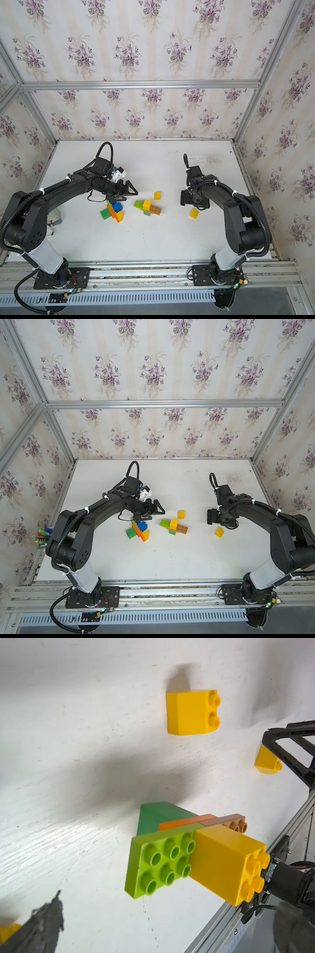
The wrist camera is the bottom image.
I need the width of the loose yellow brick seen at (192,712).
A: 0.041 meters B: 0.123 meters C: 0.024 meters D: 0.071 meters
=> A
What's the depth of the loose yellow brick seen at (192,712) in this frame?
A: 0.272 meters B: 0.192 meters
=> B
